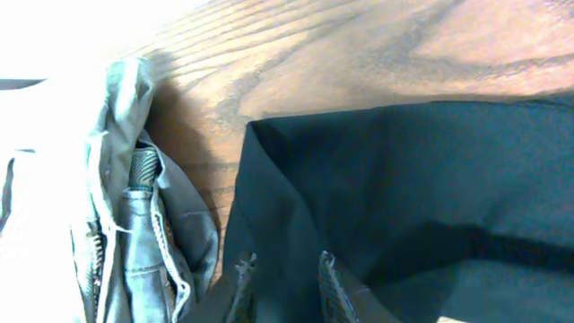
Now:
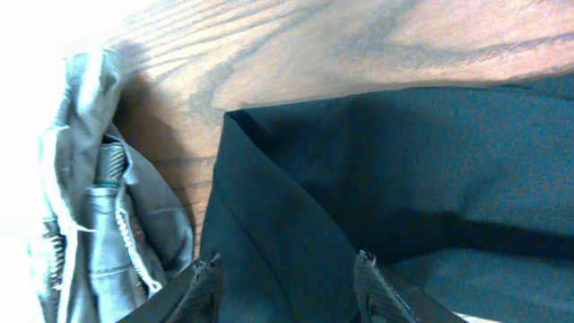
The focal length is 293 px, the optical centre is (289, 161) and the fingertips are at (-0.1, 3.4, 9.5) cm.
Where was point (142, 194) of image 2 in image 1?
[172, 197]
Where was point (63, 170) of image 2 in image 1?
[105, 174]
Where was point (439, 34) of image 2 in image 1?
[465, 48]
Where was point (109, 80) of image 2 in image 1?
[143, 87]
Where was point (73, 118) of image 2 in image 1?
[109, 124]
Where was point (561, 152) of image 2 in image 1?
out of view
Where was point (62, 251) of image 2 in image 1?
[102, 250]
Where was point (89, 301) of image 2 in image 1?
[124, 298]
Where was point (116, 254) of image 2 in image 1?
[149, 254]
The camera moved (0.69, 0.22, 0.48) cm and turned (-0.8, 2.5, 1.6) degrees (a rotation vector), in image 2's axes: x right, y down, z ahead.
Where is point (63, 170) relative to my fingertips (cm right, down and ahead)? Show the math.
In image 1: (105, 174)
Lens distortion: small
Corrected for the turn = (105, 174) rotated by (0.8, -2.5, -1.6) degrees = (87, 176)
Shift in x = 87 − 63 = 24 px
Pixels from centre = 87 − 289 = -202 px
Depth = (focal length × move right − pixels from centre × move ahead) / shift = (293 × 0.69 − (-202) × 0.48) / 24 = (202.17 − (-96.96)) / 24 = 299.13 / 24 = 12.5 cm
Right of the camera ≈ -9.8 cm
Down from the camera ≈ 0.4 cm
From the fingertips = (right, down, depth) − fingertips = (-9.8, 0.4, 12.5) − (-0.1, 3.4, 9.5) = (-9.7, -3.0, 3.0) cm
If I closed now, would that point be between the fingertips? no
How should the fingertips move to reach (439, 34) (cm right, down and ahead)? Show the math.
In image 1: (465, 48)
Lens distortion: small
Corrected for the turn = (465, 48) rotated by (0.8, -2.5, -1.6) degrees = (446, 41)
Shift in x = 446 − 439 = 7 px, too small to triangulate
Depth ≈ 15.8 cm
Right of the camera ≈ 8.2 cm
Down from the camera ≈ -7.0 cm
From the fingertips = (right, down, depth) − fingertips = (8.2, -7.0, 15.8) − (-0.1, 3.4, 9.5) = (8.3, -10.4, 6.3) cm
If I closed now, would that point be between the fingertips? no
